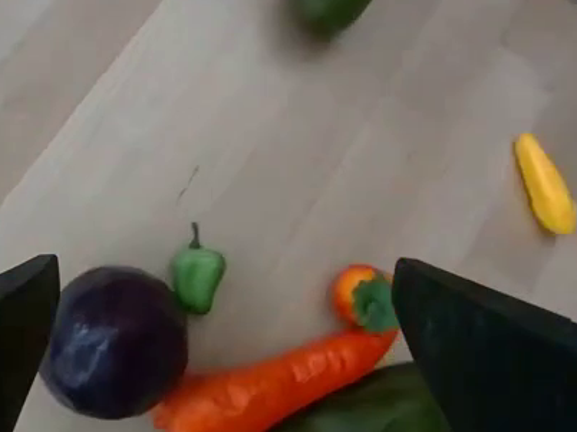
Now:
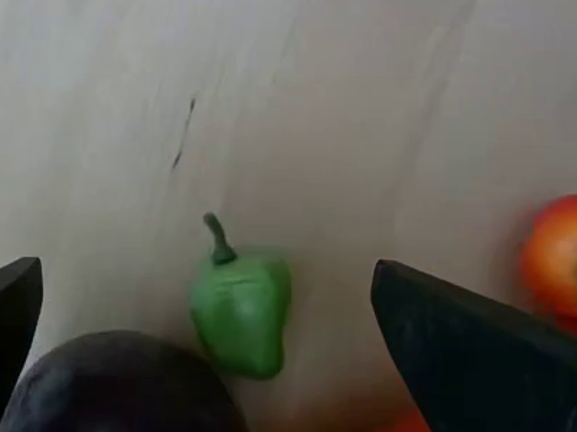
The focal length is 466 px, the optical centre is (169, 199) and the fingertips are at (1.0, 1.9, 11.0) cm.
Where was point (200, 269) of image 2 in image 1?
[181, 248]
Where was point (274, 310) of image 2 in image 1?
[215, 278]
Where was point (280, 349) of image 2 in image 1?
[211, 300]
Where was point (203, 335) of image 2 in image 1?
[176, 281]
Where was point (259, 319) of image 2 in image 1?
[206, 280]
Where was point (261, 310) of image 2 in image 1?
[209, 276]
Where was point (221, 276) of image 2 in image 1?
[193, 252]
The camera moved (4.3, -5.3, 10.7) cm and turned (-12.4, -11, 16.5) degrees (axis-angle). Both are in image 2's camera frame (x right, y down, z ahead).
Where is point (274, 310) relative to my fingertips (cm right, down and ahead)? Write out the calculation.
In image 1: (215, 278)
Lens distortion: small
Without the rotation = (215, 278) rotated by (12.4, 11, -16.5) degrees = (313, 149)
Shift in y = 149 − 310 = -161 px
Pixels from centre = 149 − 199 = -50 px
Depth = (focal length × move down − pixels from centre × move ahead) ÷ shift = (466 × (-5.3) − (-50) × 10.7) ÷ (-161) = (-2469.8 − (-535)) ÷ (-161) = -1934.8 ÷ (-161) = 12.0 cm
Right of the camera = (x − centre x) × depth ÷ focal length = (274 − 169) × 12.0 ÷ 466 = 2.7 cm
Down from the camera = (y − centre y) × depth ÷ focal length = (310 − 199) × 12.0 ÷ 466 = 2.9 cm
From the fingertips = (right, down, depth) − fingertips = (2.7, 2.9, 12.0) − (1.0, 1.9, 11.0) = (1.7, 1.0, 1.0) cm
Is that point where the fingertips would close? maybe
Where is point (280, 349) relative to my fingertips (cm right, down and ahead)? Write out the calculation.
In image 1: (211, 300)
Lens distortion: small
Without the rotation = (211, 300) rotated by (12.4, 11, -16.5) degrees = (315, 171)
Shift in y = 171 − 349 = -178 px
Pixels from centre = 171 − 199 = -28 px
Depth = (focal length × move down − pixels from centre × move ahead) ÷ shift = (466 × (-5.3) − (-28) × 10.7) ÷ (-178) = (-2469.8 − (-299.6)) ÷ (-178) = -2170.2 ÷ (-178) = 12.2 cm
Right of the camera = (x − centre x) × depth ÷ focal length = (280 − 169) × 12.2 ÷ 466 = 2.9 cm
Down from the camera = (y − centre y) × depth ÷ focal length = (349 − 199) × 12.2 ÷ 466 = 3.9 cm
From the fingertips = (right, down, depth) − fingertips = (2.9, 3.9, 12.2) − (1.0, 1.9, 11.0) = (1.9, 2.0, 1.2) cm
Is that point where the fingertips would close? no
